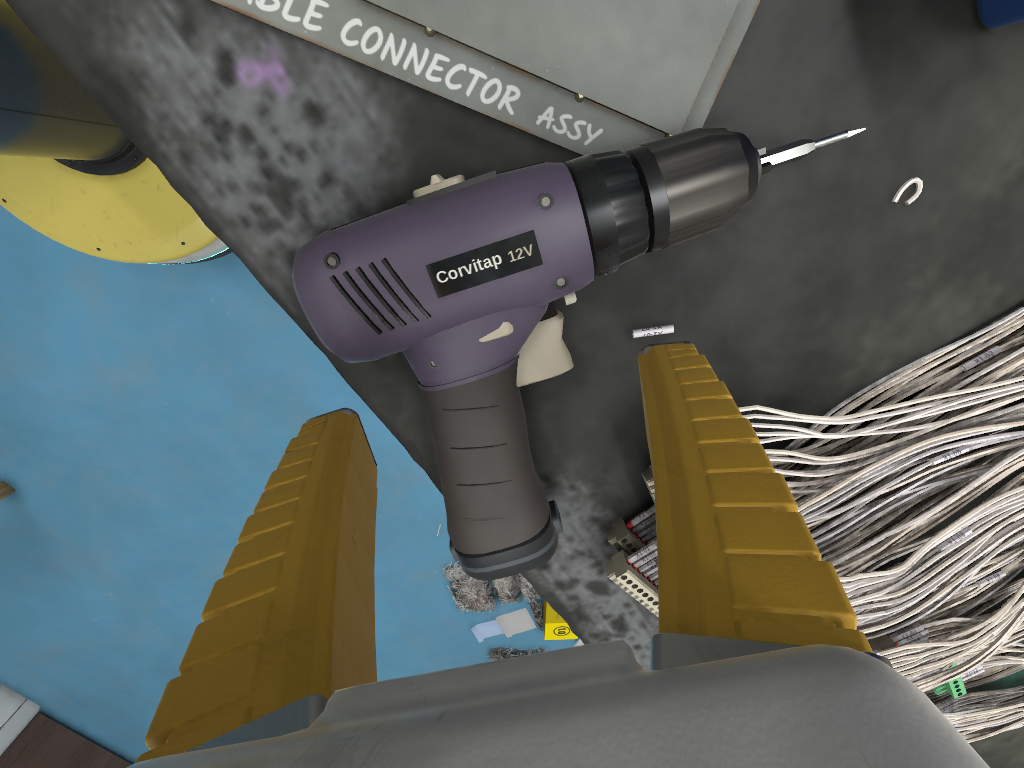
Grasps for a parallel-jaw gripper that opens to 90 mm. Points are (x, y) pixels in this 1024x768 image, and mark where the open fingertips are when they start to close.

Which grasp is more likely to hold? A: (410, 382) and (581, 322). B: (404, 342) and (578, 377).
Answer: A

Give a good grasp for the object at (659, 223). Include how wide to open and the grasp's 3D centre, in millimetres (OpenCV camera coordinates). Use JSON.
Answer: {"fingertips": [[421, 415], [581, 346]], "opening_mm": 90, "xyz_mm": [-7, -1, 230]}

